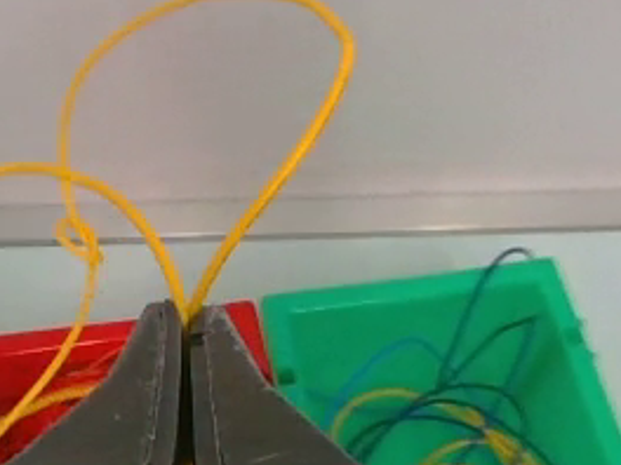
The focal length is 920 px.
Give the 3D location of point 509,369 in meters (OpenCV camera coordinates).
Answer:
(0.083, 0.059, 0.405)

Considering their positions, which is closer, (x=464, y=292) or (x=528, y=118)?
(x=464, y=292)

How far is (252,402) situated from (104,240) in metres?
0.39

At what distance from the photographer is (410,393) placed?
1.355 ft

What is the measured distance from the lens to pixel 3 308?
1.448 ft

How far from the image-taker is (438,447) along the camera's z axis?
0.41 metres

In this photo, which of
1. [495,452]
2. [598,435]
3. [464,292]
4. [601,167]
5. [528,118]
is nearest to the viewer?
[598,435]

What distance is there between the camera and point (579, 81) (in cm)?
43.5

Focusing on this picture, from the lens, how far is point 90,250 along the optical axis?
0.46 meters

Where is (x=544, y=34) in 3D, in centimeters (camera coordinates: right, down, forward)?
(9.8, -8.4, 40.4)

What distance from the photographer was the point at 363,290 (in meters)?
0.37

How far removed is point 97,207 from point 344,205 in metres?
0.13

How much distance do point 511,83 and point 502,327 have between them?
0.12 meters

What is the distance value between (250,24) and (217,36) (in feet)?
0.05

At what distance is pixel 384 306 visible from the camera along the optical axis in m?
0.37

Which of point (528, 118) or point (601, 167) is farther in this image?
point (601, 167)

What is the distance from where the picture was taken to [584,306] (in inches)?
18.33

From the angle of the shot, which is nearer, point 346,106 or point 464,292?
point 464,292

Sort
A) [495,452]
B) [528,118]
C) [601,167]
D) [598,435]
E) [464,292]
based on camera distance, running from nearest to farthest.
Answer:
[598,435] < [464,292] < [495,452] < [528,118] < [601,167]

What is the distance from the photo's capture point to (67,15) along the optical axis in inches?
14.41

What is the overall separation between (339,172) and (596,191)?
5.55 inches

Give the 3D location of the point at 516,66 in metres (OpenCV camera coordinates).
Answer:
(0.090, -0.074, 0.422)

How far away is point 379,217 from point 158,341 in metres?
0.38
